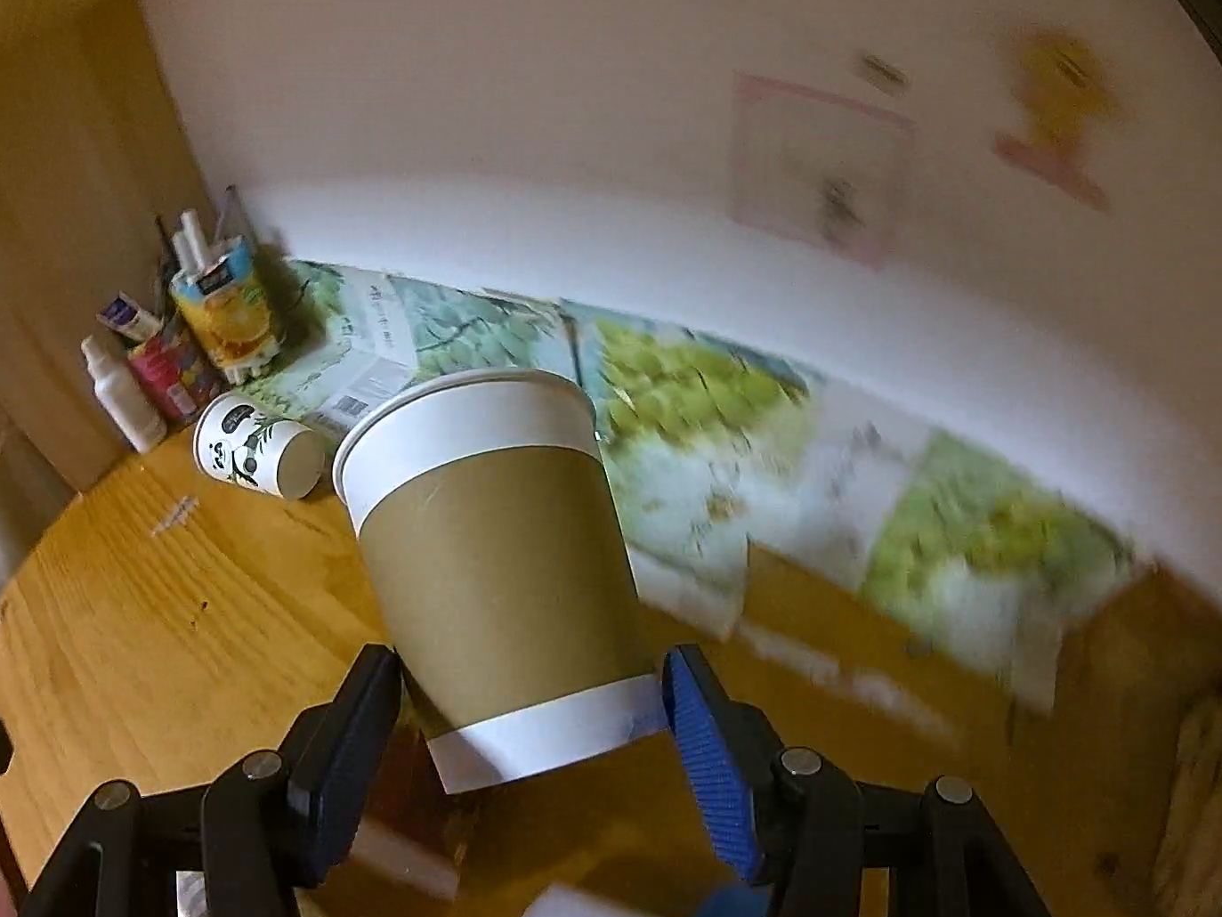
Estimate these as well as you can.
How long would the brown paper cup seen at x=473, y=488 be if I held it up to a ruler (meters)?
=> Best guess, 0.081 m.
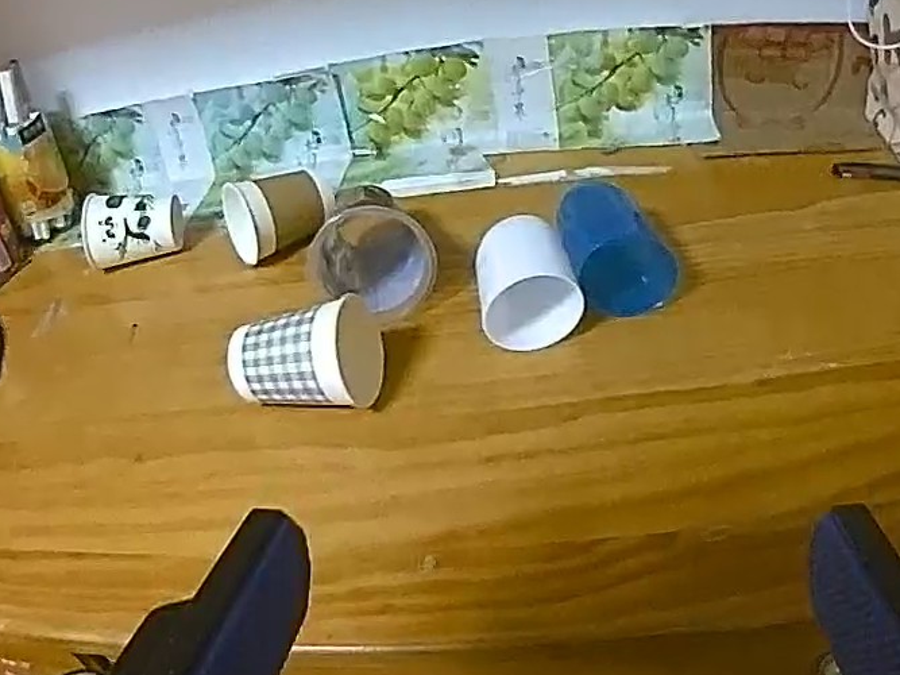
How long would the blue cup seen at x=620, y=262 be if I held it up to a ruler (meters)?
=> Best guess, 0.106 m.
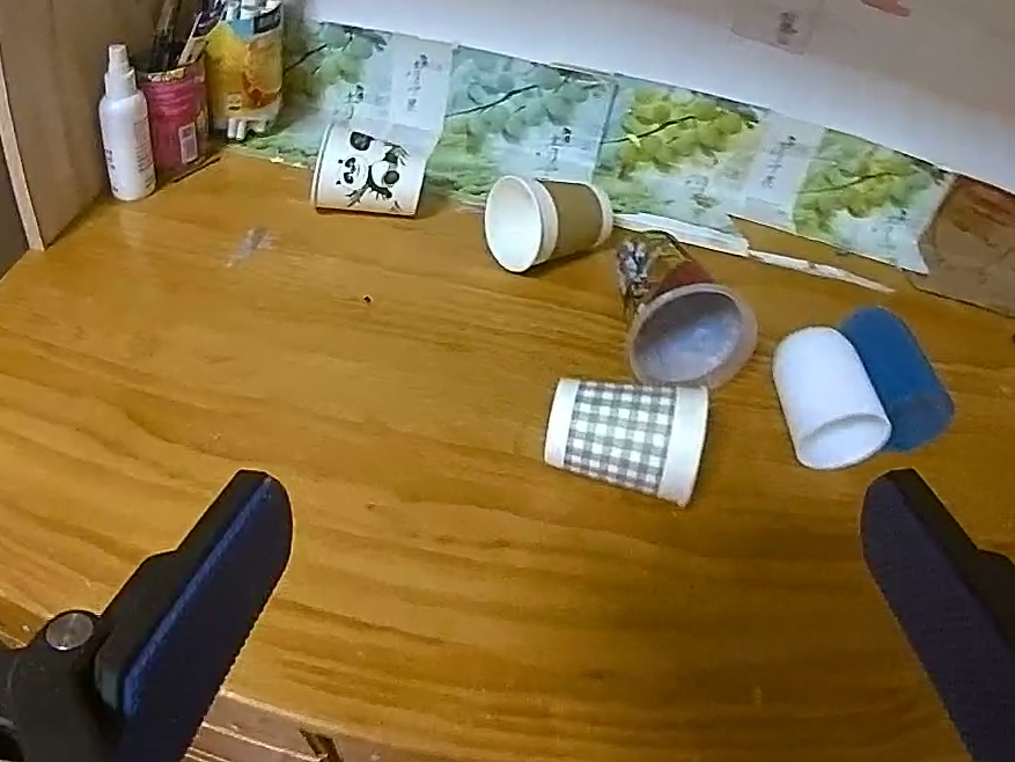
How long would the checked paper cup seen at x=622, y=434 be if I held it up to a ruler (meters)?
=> Best guess, 0.085 m.
